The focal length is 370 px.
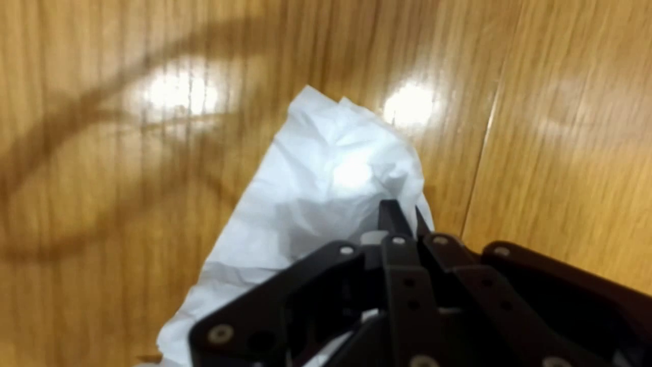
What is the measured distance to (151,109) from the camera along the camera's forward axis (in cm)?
15.4

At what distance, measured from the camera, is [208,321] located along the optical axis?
89mm

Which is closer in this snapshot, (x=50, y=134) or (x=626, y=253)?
(x=50, y=134)

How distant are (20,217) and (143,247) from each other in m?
0.050

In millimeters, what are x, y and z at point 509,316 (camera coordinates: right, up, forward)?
(41, -30, 85)

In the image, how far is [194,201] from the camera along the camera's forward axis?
16.8 cm

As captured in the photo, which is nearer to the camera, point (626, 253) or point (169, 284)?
point (169, 284)

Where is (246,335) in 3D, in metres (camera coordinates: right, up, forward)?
(-0.019, -0.034, 0.085)

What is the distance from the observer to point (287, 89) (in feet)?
0.524

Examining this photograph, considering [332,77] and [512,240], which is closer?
[332,77]

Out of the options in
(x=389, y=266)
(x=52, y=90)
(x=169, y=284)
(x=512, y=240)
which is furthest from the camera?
(x=512, y=240)

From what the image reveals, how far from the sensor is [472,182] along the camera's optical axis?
18.5cm

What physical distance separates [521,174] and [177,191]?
0.542ft

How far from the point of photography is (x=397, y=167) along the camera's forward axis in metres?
0.158

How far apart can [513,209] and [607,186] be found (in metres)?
0.053

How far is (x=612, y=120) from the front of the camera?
0.186 metres

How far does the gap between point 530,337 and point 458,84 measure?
0.122m

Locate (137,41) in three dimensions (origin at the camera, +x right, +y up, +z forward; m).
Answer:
(-0.075, 0.057, 0.147)

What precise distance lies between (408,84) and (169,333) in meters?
0.159

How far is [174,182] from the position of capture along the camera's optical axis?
16.4 cm

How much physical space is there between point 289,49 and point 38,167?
115mm

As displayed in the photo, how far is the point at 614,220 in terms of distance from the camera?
0.203m

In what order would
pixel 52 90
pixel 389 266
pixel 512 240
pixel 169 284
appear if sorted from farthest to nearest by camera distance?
1. pixel 512 240
2. pixel 169 284
3. pixel 52 90
4. pixel 389 266
